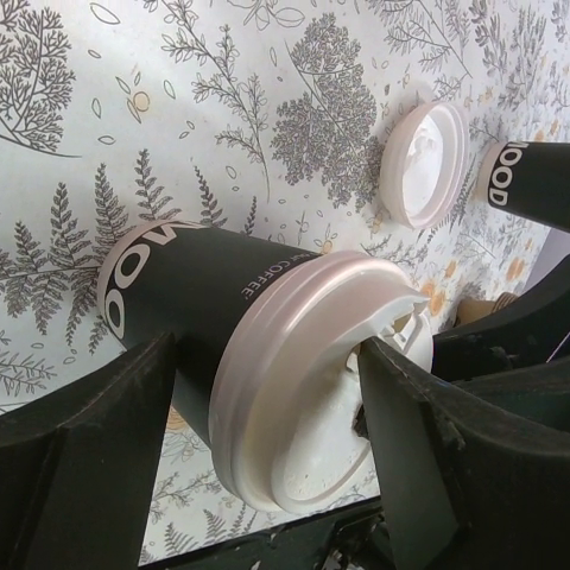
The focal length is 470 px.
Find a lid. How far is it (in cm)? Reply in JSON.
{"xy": [289, 451], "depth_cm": 13.3}
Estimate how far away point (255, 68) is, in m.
0.221
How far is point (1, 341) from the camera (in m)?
0.179
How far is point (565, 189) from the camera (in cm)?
40.3
